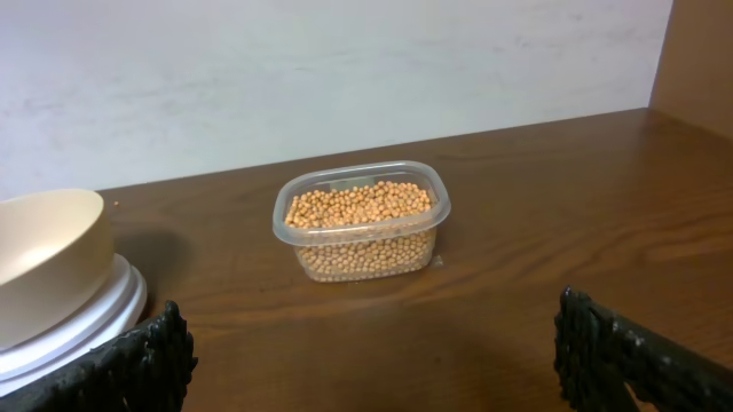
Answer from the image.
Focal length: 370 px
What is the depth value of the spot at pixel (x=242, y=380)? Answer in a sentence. I'd say 27.9 cm.
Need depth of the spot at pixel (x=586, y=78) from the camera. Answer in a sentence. The spot at pixel (x=586, y=78) sits about 60.1 cm away.
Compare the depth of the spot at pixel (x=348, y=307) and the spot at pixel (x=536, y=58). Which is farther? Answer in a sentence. That's the spot at pixel (x=536, y=58).
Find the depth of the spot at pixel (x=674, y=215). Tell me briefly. 38.4 cm, roughly.
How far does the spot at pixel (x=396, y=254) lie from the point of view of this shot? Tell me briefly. 33.0 cm.
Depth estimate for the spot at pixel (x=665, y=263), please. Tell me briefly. Looks like 32.9 cm.
